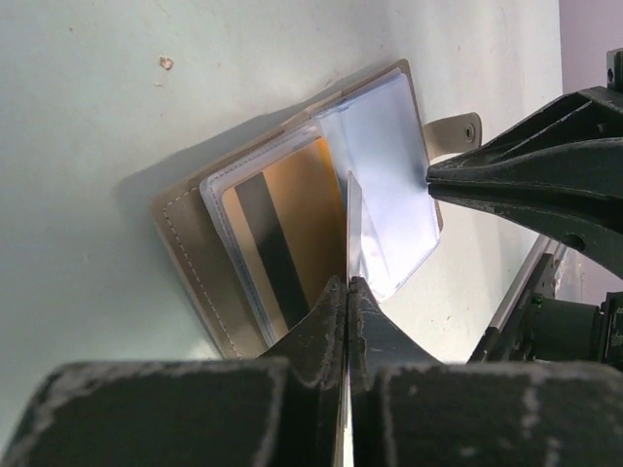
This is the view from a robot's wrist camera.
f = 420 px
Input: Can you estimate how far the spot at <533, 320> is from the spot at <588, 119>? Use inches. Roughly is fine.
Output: 11
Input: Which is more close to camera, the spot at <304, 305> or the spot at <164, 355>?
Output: spot at <164, 355>
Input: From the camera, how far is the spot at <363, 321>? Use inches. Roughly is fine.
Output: 4
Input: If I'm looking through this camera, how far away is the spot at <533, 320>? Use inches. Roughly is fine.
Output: 15
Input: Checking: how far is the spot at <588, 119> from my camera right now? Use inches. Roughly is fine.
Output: 6
